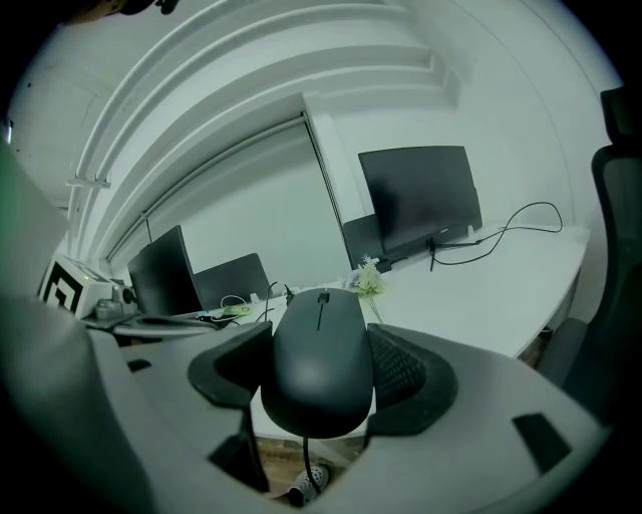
For the log: distance between the mouse at pixel <319, 377> and the spot at pixel <212, 273>? Answer: The distance is about 860 mm.
does the mouse at pixel <319, 377> exceed 40 mm in distance from the camera
(Y/N) Answer: Y
What is the depth value of the spot at pixel <263, 220>? Answer: Around 922 mm.
How far back from the lens is the spot at pixel <212, 273>? Answer: About 697 mm from the camera.
The spot at pixel <318, 226> is how far from the camera? Answer: The depth is 915 mm.
